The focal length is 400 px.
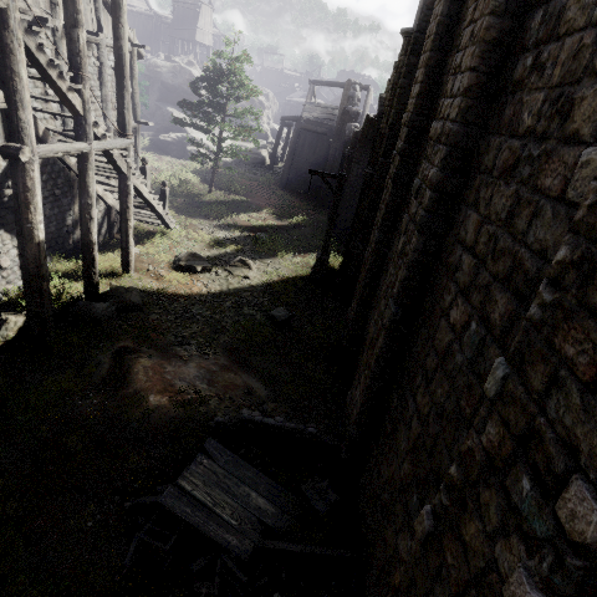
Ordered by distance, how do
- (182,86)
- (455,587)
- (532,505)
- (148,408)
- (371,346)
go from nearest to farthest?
(532,505), (455,587), (371,346), (148,408), (182,86)

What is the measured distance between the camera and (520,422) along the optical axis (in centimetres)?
263

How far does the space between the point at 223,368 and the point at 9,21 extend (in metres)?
9.07

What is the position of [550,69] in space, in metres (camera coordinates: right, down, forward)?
(2.58, -2.36, 4.04)

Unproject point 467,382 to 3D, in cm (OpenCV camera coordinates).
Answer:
(186, 92, 442)

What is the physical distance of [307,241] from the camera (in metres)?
22.1

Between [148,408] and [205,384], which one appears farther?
[205,384]

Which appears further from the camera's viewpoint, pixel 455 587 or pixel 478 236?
pixel 478 236

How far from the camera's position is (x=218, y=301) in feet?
48.3

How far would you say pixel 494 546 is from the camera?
8.62 feet

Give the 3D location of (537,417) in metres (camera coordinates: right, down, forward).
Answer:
(1.47, 0.72, 2.47)

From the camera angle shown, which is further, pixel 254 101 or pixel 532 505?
pixel 254 101

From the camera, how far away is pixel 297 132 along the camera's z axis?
98.0 ft

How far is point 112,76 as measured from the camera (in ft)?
49.4

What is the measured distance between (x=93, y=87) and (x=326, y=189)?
1734cm

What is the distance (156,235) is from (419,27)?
1286cm

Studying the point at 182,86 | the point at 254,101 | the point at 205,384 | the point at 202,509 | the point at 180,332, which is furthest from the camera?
the point at 254,101

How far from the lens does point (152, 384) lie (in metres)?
10.1

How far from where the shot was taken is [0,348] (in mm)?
10140

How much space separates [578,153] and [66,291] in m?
13.1

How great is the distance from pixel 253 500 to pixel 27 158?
27.8 ft

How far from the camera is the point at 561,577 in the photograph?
206 centimetres

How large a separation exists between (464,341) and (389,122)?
11.6 metres
